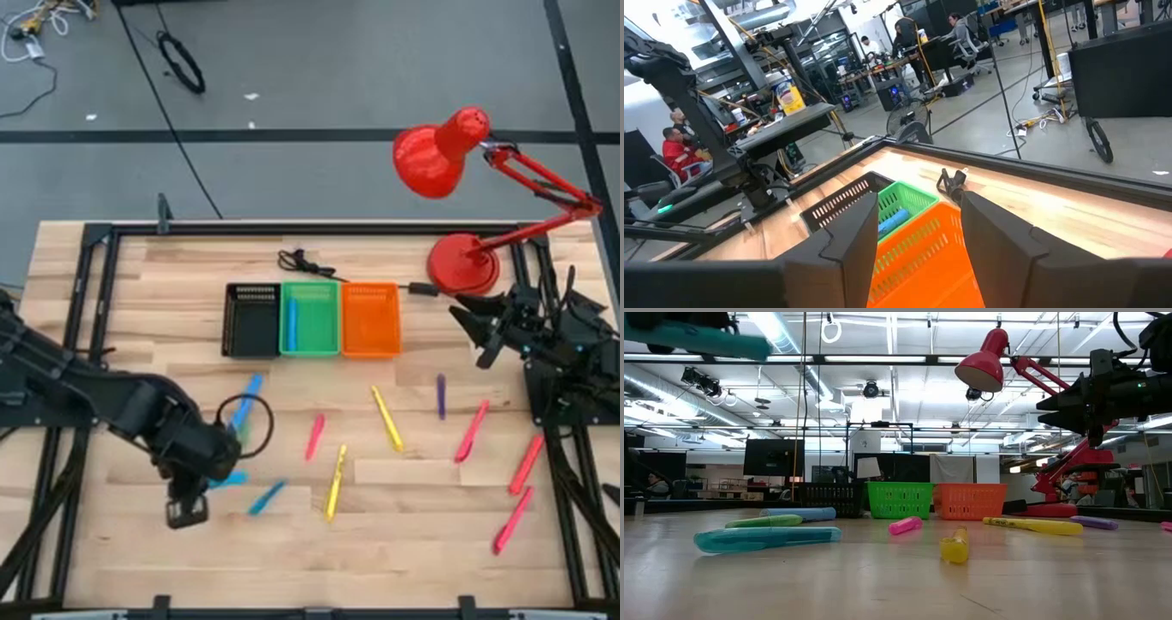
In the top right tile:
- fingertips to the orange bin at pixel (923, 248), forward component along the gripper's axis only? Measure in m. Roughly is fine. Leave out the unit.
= 0.18
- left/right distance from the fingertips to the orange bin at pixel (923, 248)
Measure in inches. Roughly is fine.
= 1 right
